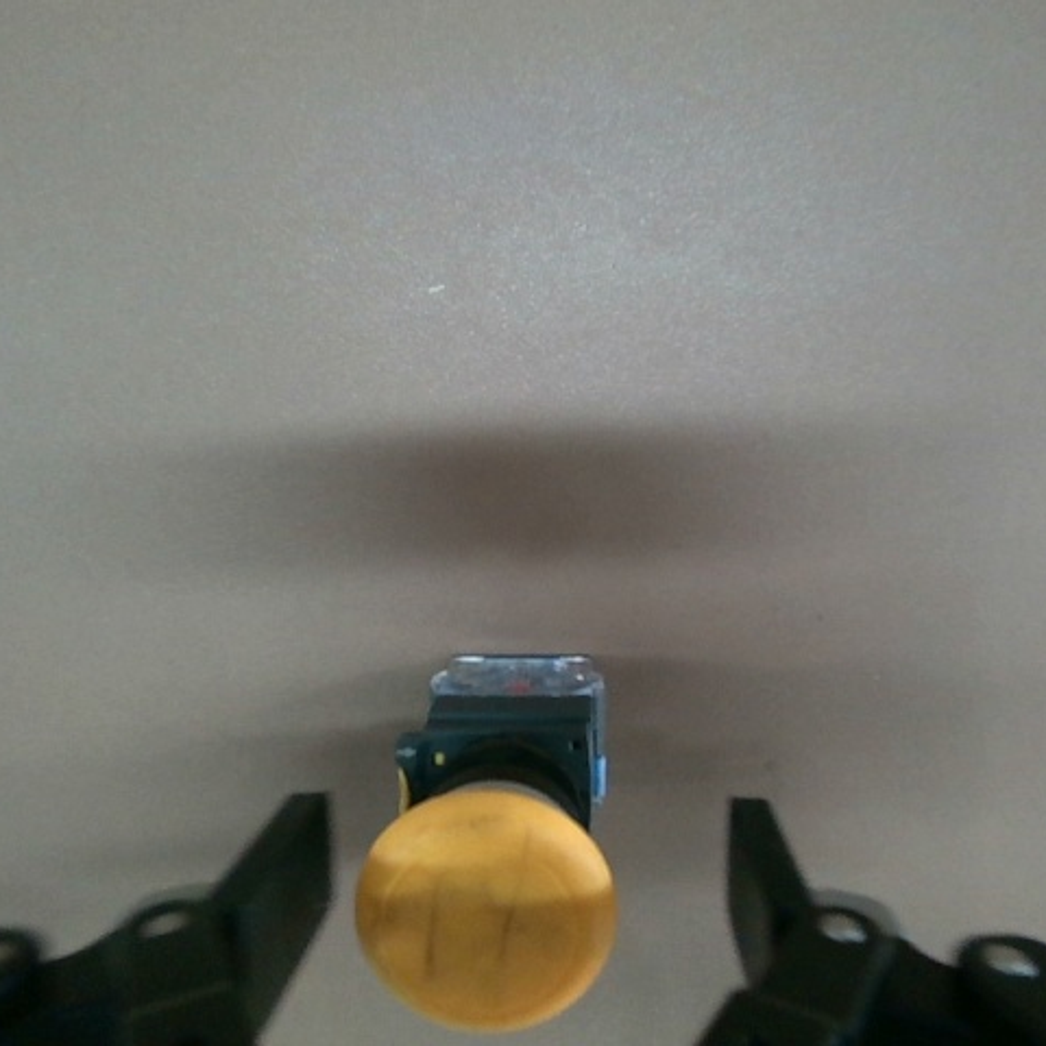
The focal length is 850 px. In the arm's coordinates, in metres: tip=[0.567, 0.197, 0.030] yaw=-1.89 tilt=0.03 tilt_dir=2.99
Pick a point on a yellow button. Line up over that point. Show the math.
Yellow button: at (493, 888)
Spot straight below the gripper: (536, 833)
Error right in the image ≈ -0.004 m
Error up in the image ≈ 0.013 m, ignoring height (the point only appears below the landing spot because of the viewpoint)
Image right, in the arm's axes = (cos(yaw), sin(yaw)) = (cos(-1.89), sin(-1.89)) = (-0.314, -0.949)
Image up, in the arm's axes = (-sin(yaw), cos(yaw)) = (0.949, -0.314)
Move = error right * image right + error up * image up = -0.004 * (-0.314, -0.949) + 0.013 * (0.949, -0.314) = (0.014, 0.000) m
Goal = tip + move = (0.567, 0.197) + (0.014, 0.000) = (0.581, 0.197) m
Length of the move = sqrt(0.014^2 + 0.000^2) = 0.014 m
Lined up before moving (within 0.02 m)? 0.014 < 0.02, so yes
